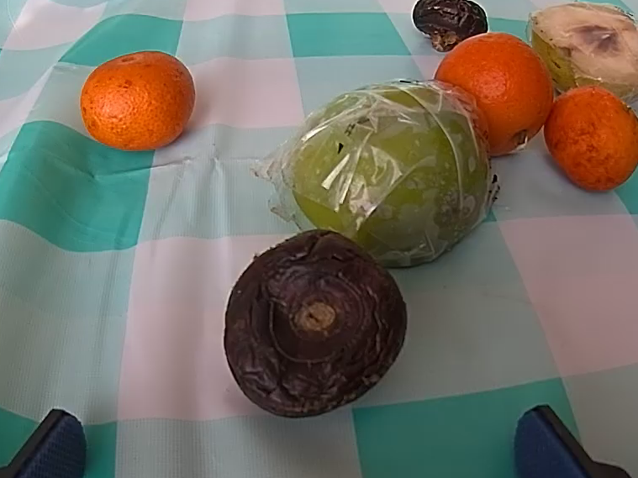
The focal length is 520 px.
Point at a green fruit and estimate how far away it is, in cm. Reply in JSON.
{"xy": [389, 168], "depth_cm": 13.2}
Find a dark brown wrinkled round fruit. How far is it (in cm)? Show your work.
Pixel: (314, 320)
Edge pixels: (233, 376), (388, 273)
Apparent span = sqrt((388 - 233)**2 + (376 - 273)**2) = 186 px
Real span ~ 4.0 cm
Depth = focal length * real span / apparent span = 520 * 4.0 / 186 = 11.2 cm
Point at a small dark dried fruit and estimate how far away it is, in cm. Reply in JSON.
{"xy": [450, 20], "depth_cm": 21.4}
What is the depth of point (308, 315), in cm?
11.1
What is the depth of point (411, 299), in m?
0.140
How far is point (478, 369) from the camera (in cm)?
12.6
